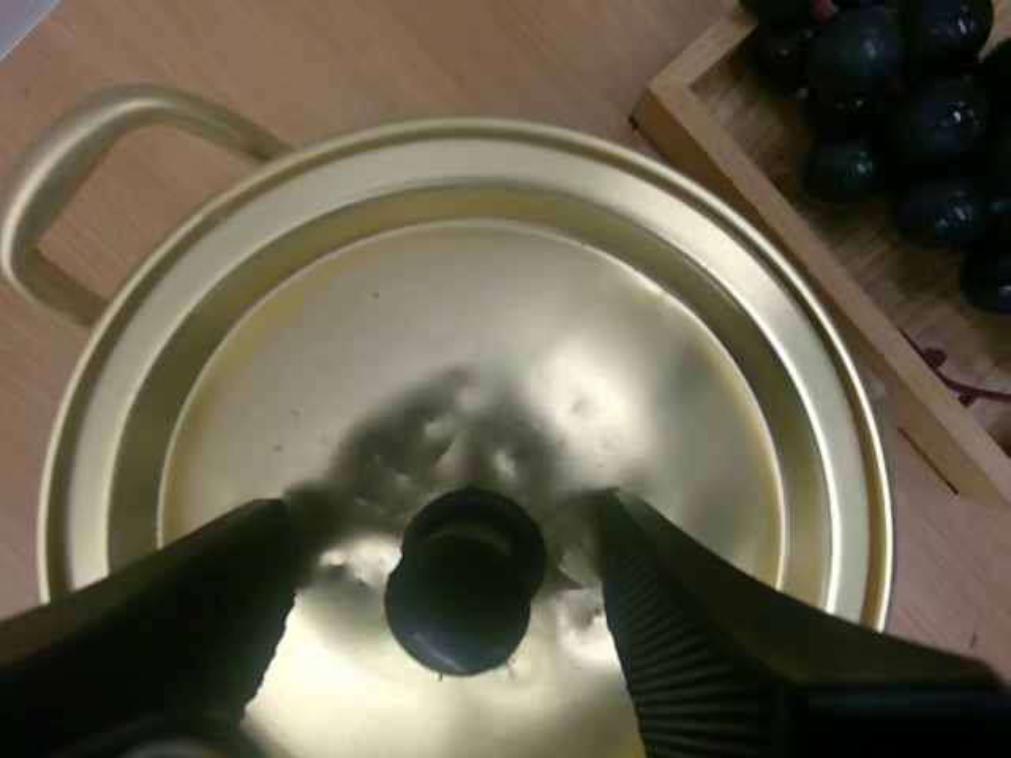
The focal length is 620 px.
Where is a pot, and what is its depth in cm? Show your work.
Location: (422, 308)
Opposite edges: (57, 421), (872, 421)
Apparent size = 872 - 57 = 815 px
Physical size ≈ 16.3 cm
Distance from the camera = focal length · physical size / apparent size = 620 · 16.3 / 815 = 12.4 cm
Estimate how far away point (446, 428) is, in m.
0.136
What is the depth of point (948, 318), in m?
0.185
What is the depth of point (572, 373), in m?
0.134
